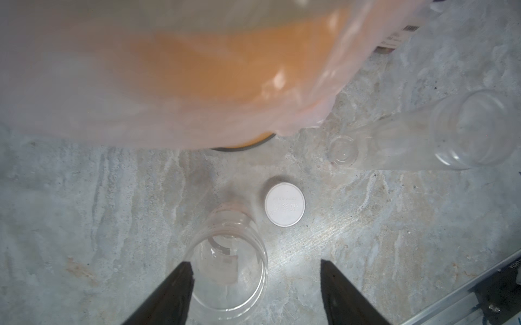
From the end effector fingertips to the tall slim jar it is 159 mm.
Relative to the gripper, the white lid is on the right.
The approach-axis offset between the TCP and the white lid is 159 mm.
